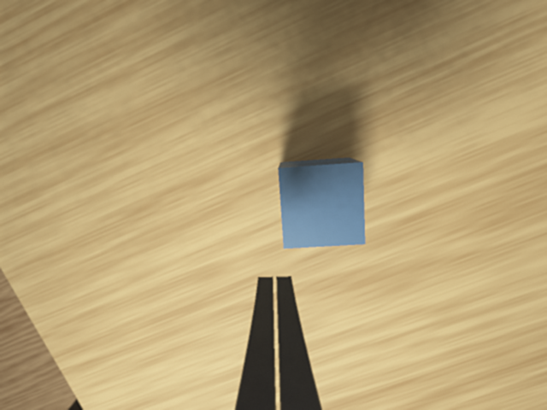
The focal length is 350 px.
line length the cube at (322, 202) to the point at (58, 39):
153 mm.
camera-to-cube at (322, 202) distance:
148 mm.
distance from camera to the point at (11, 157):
187 mm.
